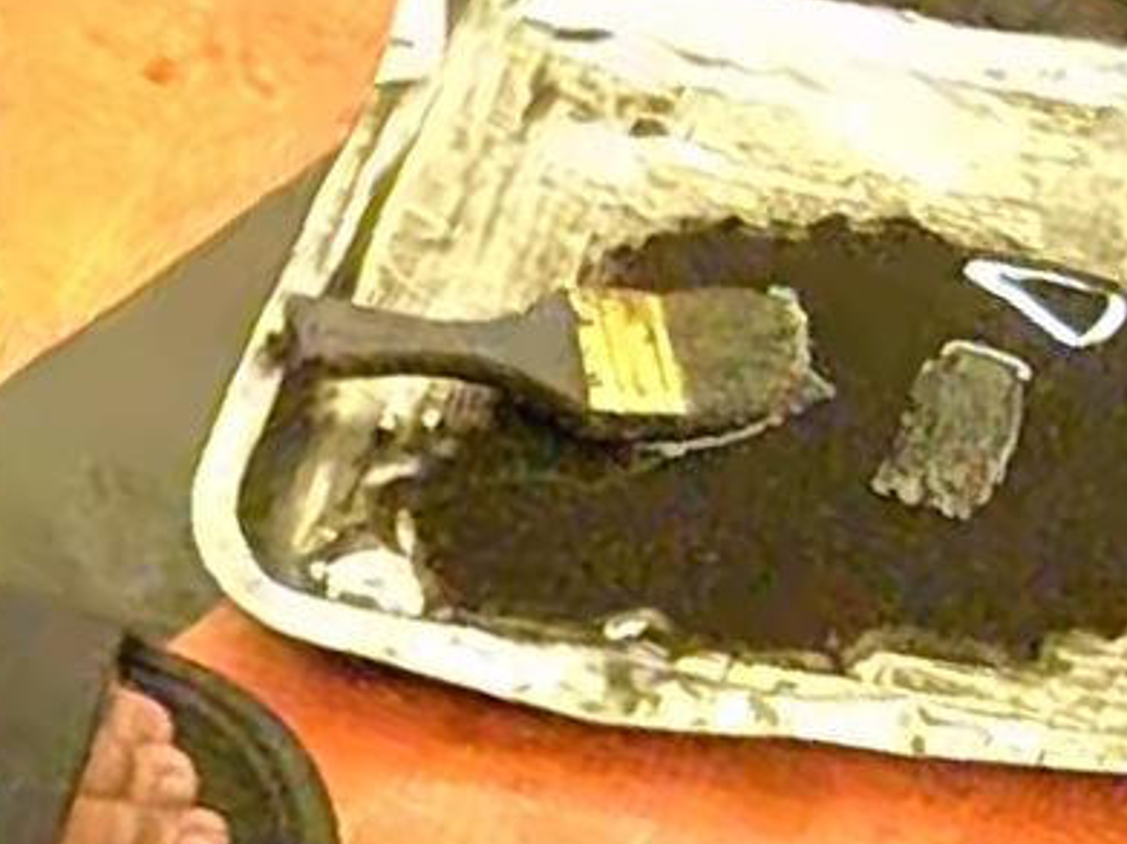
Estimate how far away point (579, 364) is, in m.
0.546
